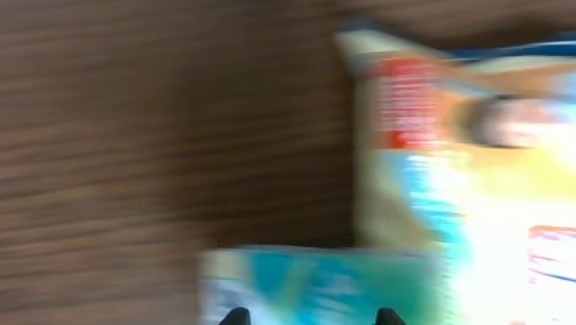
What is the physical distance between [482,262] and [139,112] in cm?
13.0

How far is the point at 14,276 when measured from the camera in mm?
157

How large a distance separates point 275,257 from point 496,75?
85 mm

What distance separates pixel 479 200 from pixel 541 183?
1.8 centimetres

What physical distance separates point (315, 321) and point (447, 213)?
5.5 centimetres

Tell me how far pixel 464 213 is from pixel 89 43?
145mm

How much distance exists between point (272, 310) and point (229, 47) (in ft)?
0.325

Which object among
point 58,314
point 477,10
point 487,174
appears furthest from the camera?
point 477,10

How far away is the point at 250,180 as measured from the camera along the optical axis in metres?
0.165

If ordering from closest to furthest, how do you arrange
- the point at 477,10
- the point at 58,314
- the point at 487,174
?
the point at 487,174 < the point at 58,314 < the point at 477,10

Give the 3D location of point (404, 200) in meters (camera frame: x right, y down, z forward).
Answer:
(0.038, 0.012, 0.141)

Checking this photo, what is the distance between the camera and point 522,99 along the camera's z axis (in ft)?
0.403

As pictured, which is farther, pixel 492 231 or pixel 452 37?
pixel 452 37

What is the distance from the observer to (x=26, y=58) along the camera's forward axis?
0.165m

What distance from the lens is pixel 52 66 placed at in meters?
0.165

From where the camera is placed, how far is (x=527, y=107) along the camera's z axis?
12.1 cm

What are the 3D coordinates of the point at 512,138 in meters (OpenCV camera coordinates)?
(0.064, -0.007, 0.124)

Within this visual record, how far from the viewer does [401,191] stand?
0.141 m

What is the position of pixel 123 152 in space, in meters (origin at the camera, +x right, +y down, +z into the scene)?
(-0.059, -0.004, 0.164)

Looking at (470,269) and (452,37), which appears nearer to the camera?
(470,269)

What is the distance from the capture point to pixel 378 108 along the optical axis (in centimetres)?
13.9

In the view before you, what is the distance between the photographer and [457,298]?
139mm
